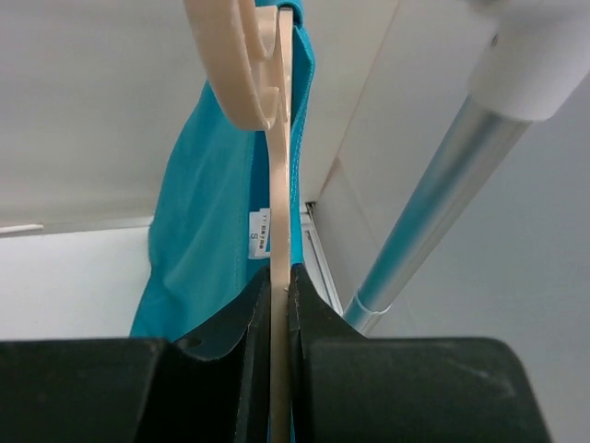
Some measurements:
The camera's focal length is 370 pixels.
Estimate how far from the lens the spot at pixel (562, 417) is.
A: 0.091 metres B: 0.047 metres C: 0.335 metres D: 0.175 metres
C
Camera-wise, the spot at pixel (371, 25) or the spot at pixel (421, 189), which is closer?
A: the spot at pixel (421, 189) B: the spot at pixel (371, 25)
A
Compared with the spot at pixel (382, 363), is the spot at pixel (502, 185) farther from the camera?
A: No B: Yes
B
